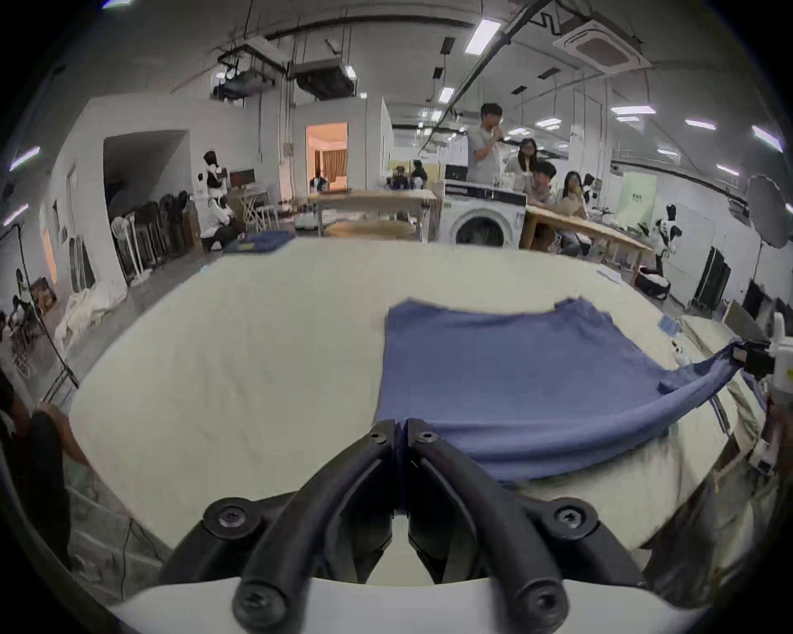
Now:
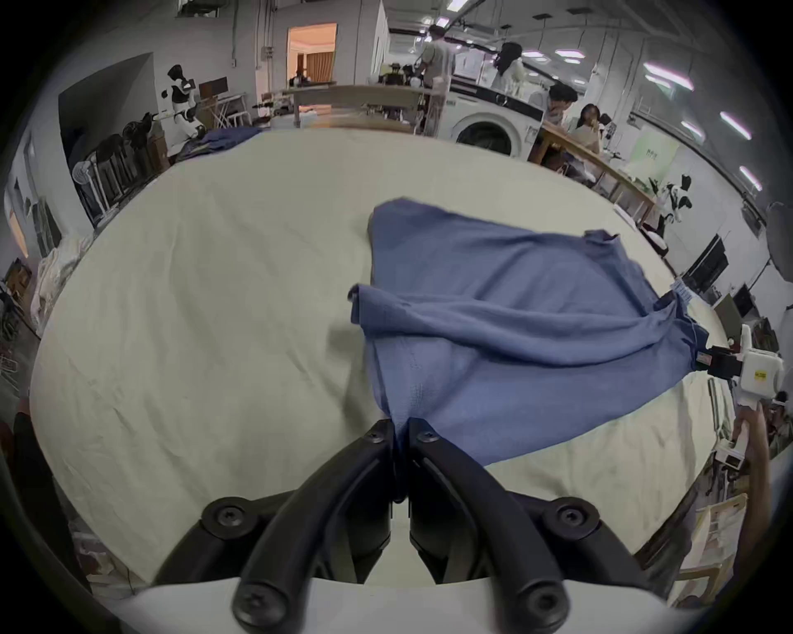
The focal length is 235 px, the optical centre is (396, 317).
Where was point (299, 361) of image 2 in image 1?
[345, 405]
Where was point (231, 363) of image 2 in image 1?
[299, 405]
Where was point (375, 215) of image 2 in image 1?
[389, 314]
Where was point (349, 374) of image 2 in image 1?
[375, 412]
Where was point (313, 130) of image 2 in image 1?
[334, 240]
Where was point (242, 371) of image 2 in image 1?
[307, 409]
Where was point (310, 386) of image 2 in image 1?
[352, 418]
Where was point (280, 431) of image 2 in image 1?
[332, 442]
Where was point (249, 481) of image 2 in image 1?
[307, 472]
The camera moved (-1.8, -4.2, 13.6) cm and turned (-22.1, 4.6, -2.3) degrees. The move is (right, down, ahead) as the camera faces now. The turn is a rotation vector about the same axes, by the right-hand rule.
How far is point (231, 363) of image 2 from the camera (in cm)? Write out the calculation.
Same point in image 1: (299, 405)
Lens distortion: too large to triangulate
Depth by eye ≈ 16.9 cm
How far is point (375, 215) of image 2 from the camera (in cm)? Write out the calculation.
Same point in image 1: (389, 314)
Lens distortion: small
Without the rotation = (389, 314) rotated by (22.1, -4.6, 2.3) degrees = (370, 217)
Disparity in x = 370 − 375 = -5 px, too small to triangulate
Depth by eye ≈ 28.3 cm
